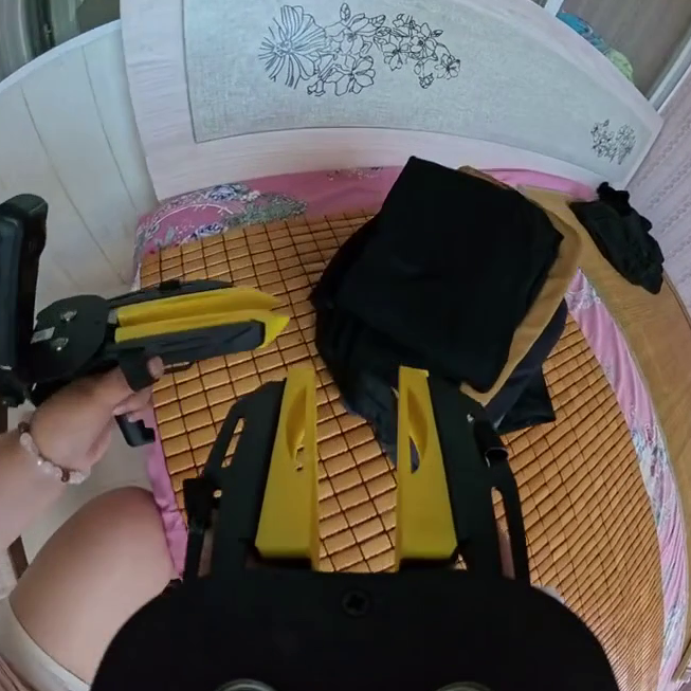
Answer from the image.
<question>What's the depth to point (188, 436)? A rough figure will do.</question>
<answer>approximately 39 cm</answer>
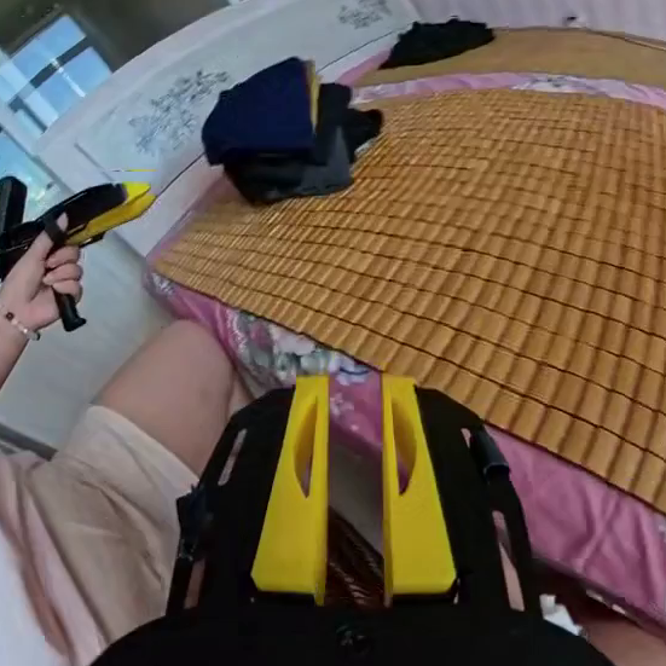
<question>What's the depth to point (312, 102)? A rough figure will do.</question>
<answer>approximately 69 cm</answer>
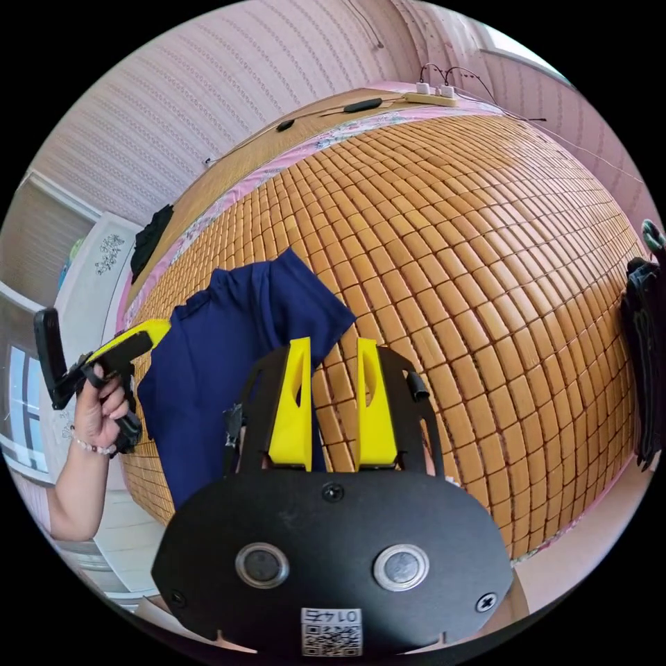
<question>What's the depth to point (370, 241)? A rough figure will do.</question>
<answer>approximately 25 cm</answer>
